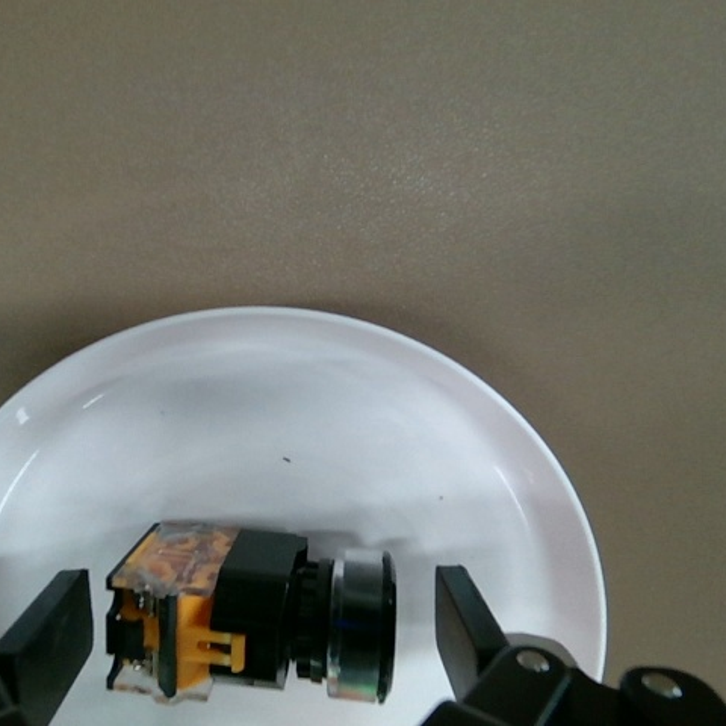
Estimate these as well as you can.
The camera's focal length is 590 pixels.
How do I reposition the tool tip sideways and up or down so it's aimed at the small white plate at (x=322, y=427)? Roughly is fine. right: 0.02m; up: 0.04m
